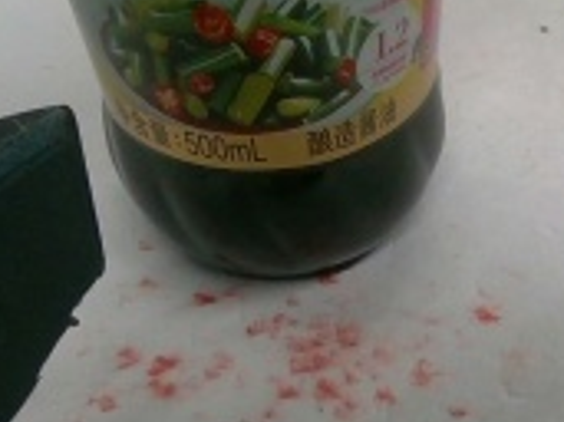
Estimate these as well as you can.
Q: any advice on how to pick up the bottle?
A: Grip it firmly around the body and keep it upright, since it may be glass and full of liquid.
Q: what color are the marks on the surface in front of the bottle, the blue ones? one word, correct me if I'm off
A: Red
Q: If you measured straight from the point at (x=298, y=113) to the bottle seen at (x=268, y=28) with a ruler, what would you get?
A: Roughly 21 mm.
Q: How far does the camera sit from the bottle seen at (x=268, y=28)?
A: Looks like 135 mm.
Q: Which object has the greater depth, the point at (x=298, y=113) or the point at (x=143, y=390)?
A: The point at (x=143, y=390) is farther.
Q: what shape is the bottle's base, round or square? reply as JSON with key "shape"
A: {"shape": "round"}
